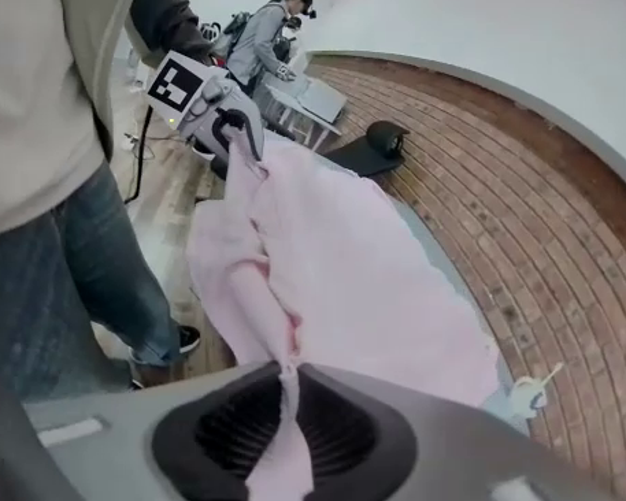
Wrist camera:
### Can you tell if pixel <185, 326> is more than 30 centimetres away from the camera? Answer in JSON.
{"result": true}

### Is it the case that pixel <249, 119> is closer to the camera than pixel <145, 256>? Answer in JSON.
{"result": true}

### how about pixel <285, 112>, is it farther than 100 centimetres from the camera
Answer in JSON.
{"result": true}

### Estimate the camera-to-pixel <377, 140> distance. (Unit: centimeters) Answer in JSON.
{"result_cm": 99.6}

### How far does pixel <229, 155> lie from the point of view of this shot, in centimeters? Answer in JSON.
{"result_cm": 29.7}

